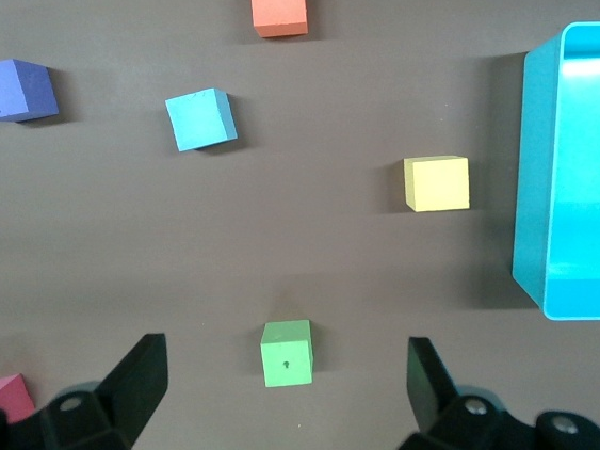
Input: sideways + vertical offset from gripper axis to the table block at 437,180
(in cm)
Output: 15.2 centimeters to the right, then 4.0 centimeters up
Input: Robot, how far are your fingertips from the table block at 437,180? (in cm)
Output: 35.6 centimeters
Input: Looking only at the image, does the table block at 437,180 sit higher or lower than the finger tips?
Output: higher
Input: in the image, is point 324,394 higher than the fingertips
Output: no
